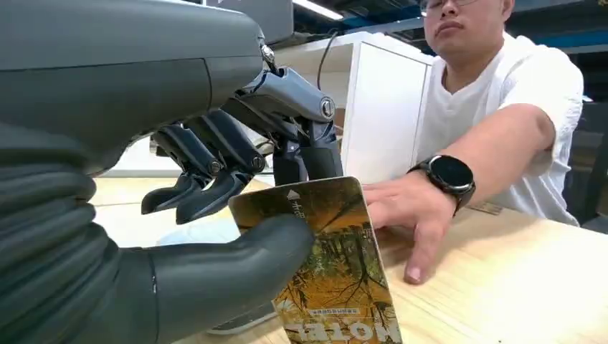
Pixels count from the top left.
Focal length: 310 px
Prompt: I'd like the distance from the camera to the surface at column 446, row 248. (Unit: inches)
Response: It's roughly 11.9 in from the lens.

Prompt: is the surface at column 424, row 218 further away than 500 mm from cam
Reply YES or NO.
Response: NO

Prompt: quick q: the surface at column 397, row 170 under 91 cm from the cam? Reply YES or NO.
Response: YES

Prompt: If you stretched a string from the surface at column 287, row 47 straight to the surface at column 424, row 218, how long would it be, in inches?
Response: Around 18.6 in.

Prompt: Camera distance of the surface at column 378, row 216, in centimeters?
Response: It's roughly 27.0 cm from the lens.

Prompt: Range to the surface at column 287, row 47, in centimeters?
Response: About 61.8 cm from the camera.

